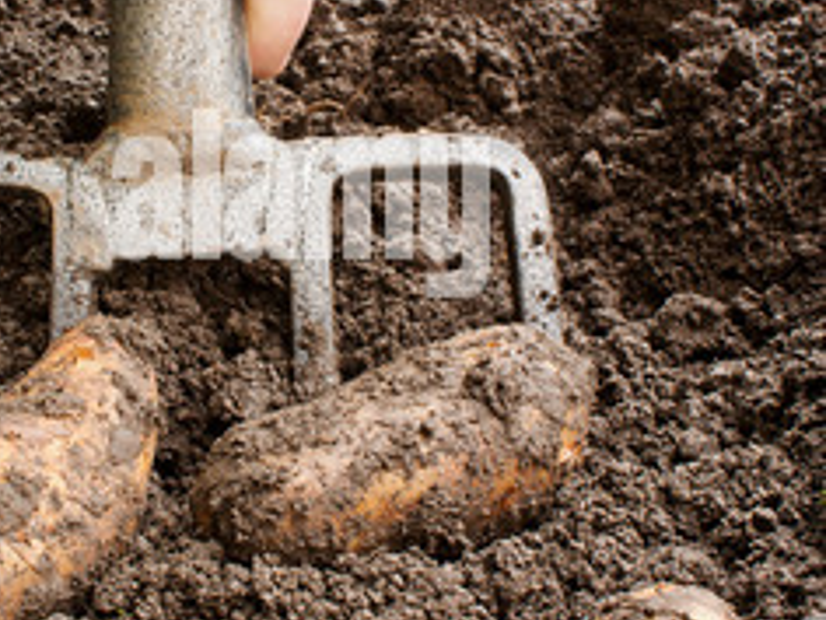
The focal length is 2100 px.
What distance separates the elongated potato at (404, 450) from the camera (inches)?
around 20.5 inches

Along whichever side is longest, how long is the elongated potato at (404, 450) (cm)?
around 10.3 centimeters

